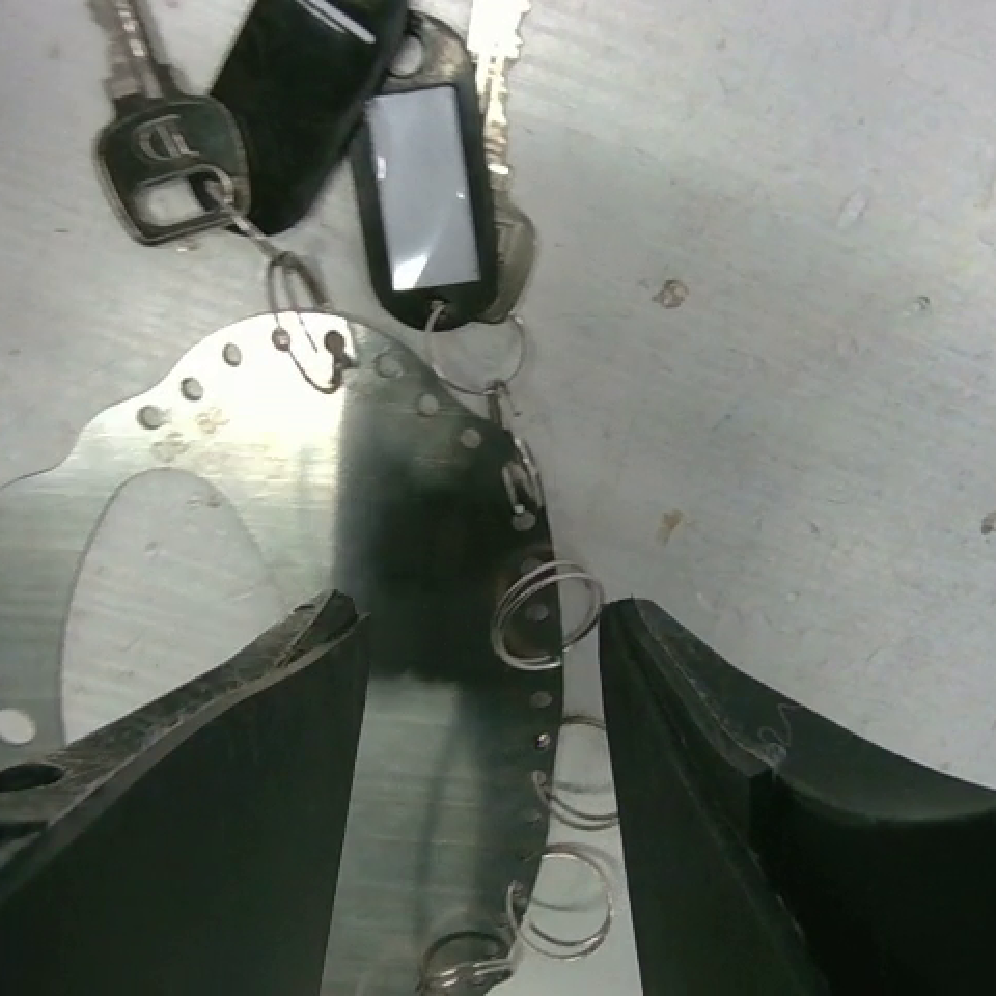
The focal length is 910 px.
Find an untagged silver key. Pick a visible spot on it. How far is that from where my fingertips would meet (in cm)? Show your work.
Where the fingertips would meet: pixel (479, 607), depth ≈ 14.9 cm
Untagged silver key: pixel (171, 150), depth ≈ 14.2 cm
Ahead = object depth - fingertip depth = 14.2 - 14.9 = -0.7 cm
Right of the fingertips ≈ -4.9 cm
Down from the fingertips ≈ -7.3 cm
Total distance = sqrt(ahead^2 + right^2 + down^2) = sqrt((-0.7)^2 + (-4.9)^2 + (-7.3)^2) = 8.8 cm
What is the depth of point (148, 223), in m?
0.147
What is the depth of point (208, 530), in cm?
16.7
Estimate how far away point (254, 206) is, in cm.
14.5
